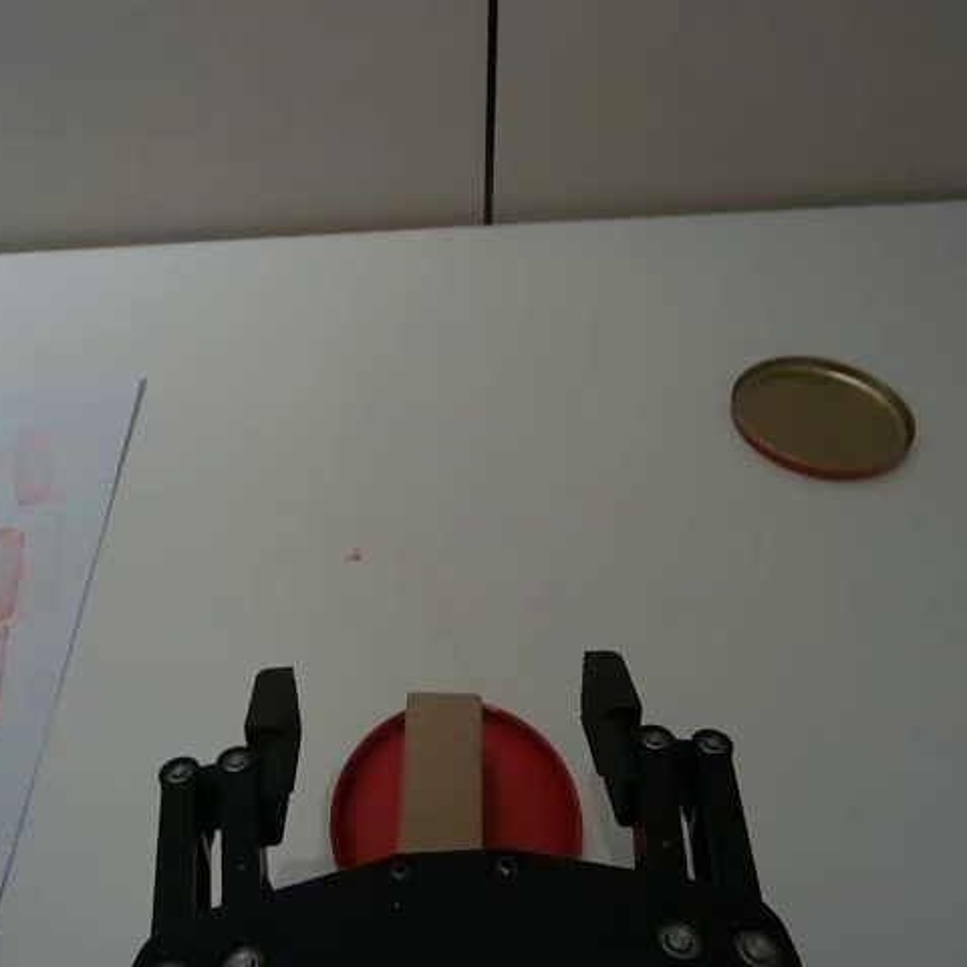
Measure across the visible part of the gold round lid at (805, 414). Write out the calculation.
True size ~ 6.7 cm
Edges: (732, 396), (914, 441)
Apparent size = sqrt((914 - 732)**2 + (441 - 396)**2) = 187 px
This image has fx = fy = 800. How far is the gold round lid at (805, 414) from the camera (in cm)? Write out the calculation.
Depth = focal length * true size / apparent size = 800 * 6.7 / 187 = 28.7 cm
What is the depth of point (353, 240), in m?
0.389
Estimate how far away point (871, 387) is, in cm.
31.0
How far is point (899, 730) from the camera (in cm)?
22.8
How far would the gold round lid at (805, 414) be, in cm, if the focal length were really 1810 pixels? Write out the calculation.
Depth = focal length * true size / apparent size = 1810 * 6.7 / 187 = 64.9 cm
